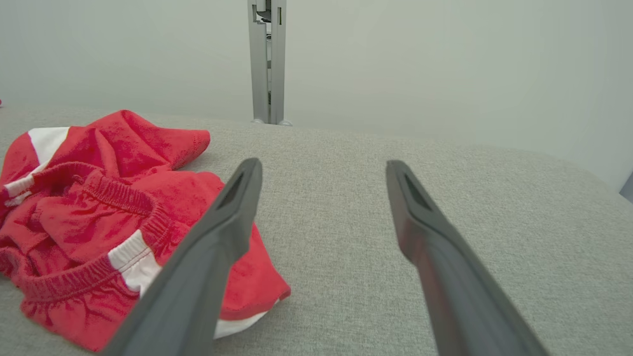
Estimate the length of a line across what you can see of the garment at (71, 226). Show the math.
True size ≈ 17.7 cm
Edges: (23, 292), (149, 123)
Size in the image = √((149 − 23)² + (292 − 123)²) = 211 px
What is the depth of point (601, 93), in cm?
70.3
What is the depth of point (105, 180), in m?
0.231
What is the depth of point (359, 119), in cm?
77.1
